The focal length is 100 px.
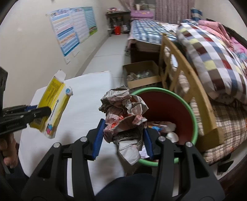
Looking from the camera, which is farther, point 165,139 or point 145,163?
point 145,163

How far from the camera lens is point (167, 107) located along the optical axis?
1.109 feet

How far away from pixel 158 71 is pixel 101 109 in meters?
0.758

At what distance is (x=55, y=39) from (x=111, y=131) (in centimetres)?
107.3

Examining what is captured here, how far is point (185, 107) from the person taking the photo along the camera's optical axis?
0.871ft

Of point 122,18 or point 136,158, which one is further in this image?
point 122,18

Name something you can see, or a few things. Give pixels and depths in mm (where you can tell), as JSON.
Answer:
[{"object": "crumpled paper wad", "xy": [123, 111], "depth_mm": 111}, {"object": "poster", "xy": [72, 31], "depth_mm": 874}, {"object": "green-rimmed red bin", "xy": [167, 106], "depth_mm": 336}, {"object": "open cardboard box", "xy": [142, 74], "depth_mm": 870}, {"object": "checked quilt", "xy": [213, 51]}]

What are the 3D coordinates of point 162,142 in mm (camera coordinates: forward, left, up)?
(70, -34, -39)

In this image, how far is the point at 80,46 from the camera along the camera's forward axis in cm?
112.4

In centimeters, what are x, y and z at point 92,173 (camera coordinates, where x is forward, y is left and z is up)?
(18.8, 8.5, -21.2)

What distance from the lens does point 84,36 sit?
1.147 m

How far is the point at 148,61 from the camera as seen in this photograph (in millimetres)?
813

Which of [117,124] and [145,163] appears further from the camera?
[145,163]

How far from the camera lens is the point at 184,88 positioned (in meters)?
0.370

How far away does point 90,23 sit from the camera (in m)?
1.253

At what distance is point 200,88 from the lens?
9.03 inches

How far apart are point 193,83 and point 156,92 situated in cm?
14.6

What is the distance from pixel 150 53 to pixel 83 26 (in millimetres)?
1140
